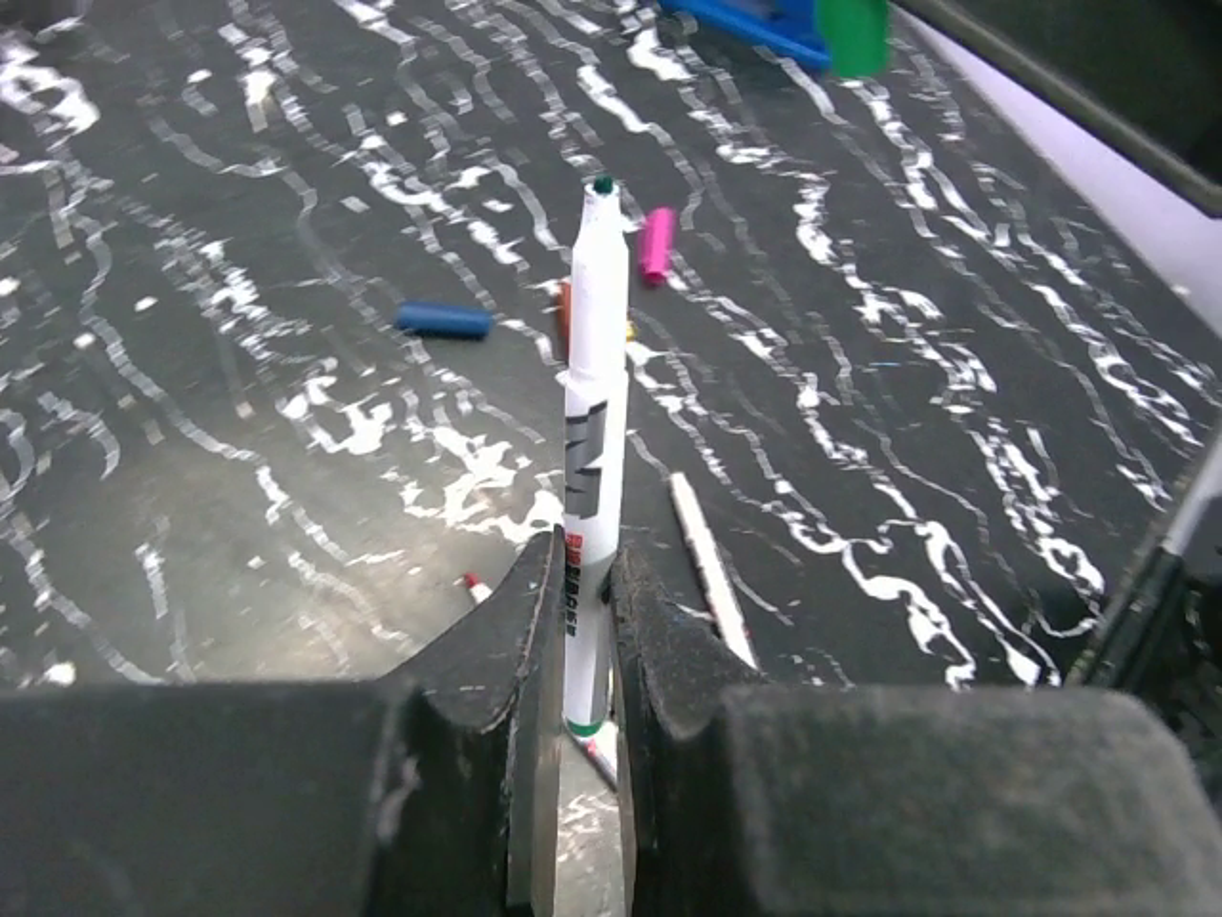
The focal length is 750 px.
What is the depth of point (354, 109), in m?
0.37
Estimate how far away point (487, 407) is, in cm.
33.4
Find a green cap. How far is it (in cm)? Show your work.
Position in the image: (854, 48)
Opposite edges: (823, 39), (886, 39)
Size in pixels = 886 - 823 = 63 px
Physical size ≈ 1.1 cm
Distance from the camera = focal length * physical size / size in pixels = 750 * 1.1 / 63 = 13.1 cm
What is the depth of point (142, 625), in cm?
26.1
